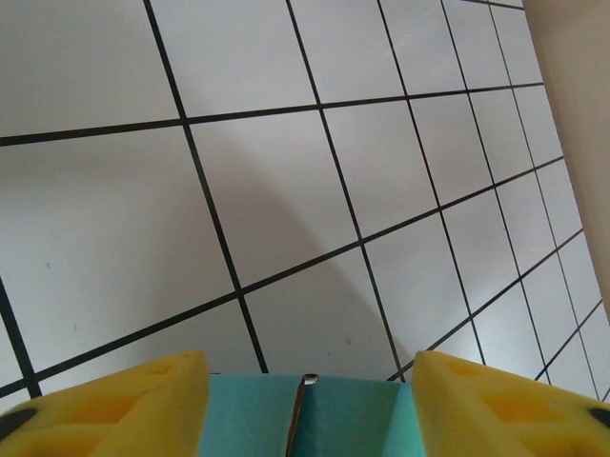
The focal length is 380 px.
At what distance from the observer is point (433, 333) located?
300mm

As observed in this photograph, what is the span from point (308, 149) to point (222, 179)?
0.220 feet

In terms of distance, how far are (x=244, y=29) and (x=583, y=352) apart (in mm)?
514

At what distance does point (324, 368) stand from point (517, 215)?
291 mm

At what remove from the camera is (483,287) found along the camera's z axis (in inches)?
13.75

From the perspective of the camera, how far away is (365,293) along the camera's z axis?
0.870ft

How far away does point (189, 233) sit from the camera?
20.0cm

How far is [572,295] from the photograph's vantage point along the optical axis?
45.3 cm

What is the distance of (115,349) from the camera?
0.571 ft

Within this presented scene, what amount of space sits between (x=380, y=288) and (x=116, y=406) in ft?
0.733

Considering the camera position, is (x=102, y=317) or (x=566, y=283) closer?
(x=102, y=317)

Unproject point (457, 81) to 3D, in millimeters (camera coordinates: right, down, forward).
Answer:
(152, -148, 371)

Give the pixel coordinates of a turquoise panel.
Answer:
[353, 419]

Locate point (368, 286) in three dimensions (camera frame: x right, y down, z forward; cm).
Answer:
(4.6, 3.9, 26.7)

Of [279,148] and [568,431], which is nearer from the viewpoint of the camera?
[568,431]

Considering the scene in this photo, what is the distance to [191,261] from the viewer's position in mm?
199

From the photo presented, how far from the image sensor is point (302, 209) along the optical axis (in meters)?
0.244

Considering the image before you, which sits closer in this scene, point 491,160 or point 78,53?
point 78,53
